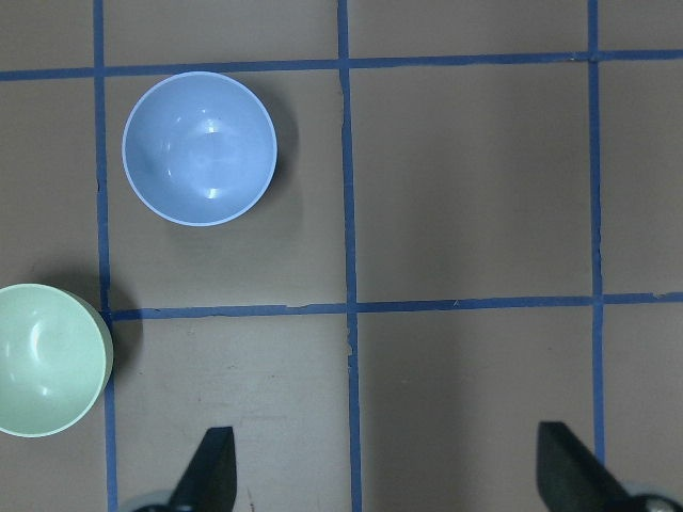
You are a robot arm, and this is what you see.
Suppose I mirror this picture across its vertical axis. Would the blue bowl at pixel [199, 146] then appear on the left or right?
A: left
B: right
B: right
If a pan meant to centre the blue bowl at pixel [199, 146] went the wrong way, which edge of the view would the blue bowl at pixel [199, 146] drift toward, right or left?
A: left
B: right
A: left
